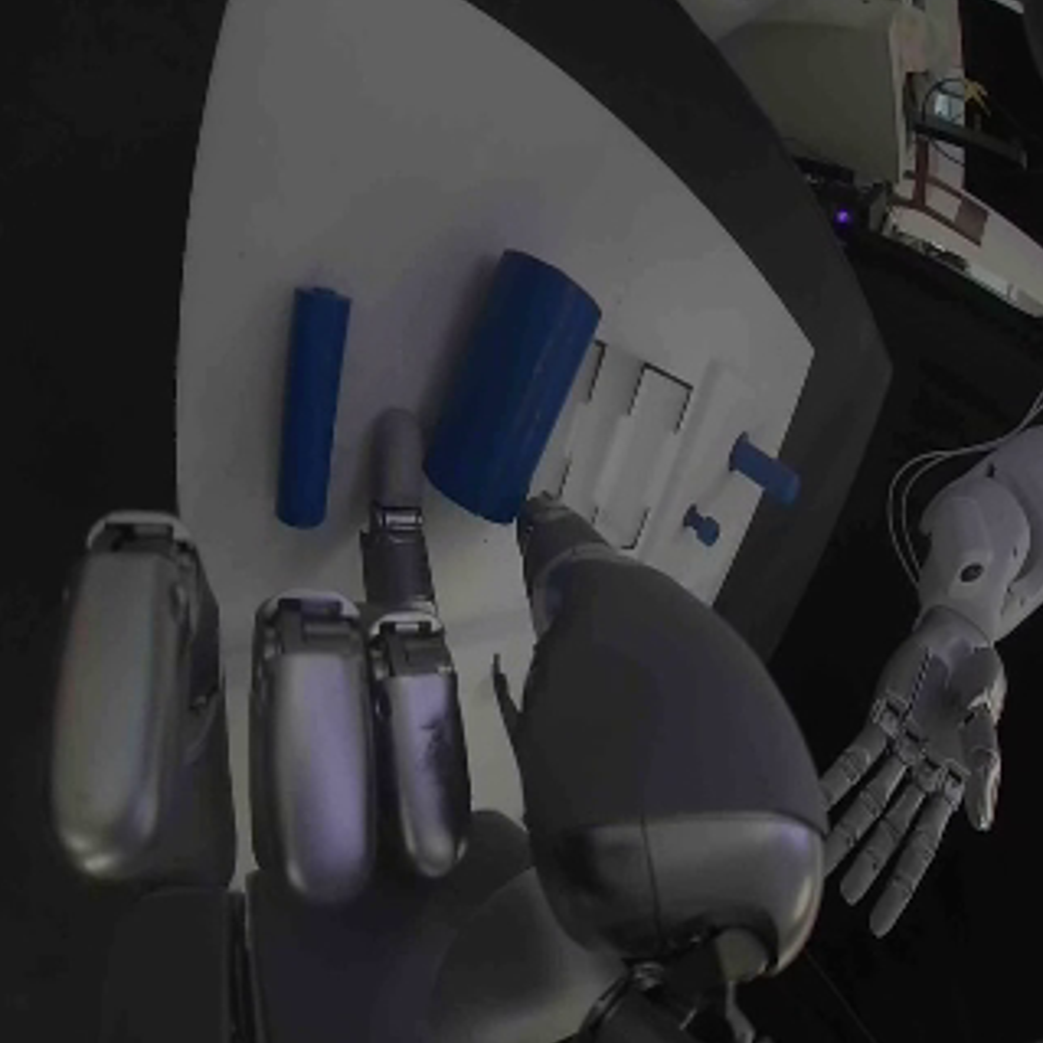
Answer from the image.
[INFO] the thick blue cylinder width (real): 3.2cm
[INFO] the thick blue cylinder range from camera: 11.3cm
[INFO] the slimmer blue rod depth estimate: 10.3cm
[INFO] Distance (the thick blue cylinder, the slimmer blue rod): 5.1cm
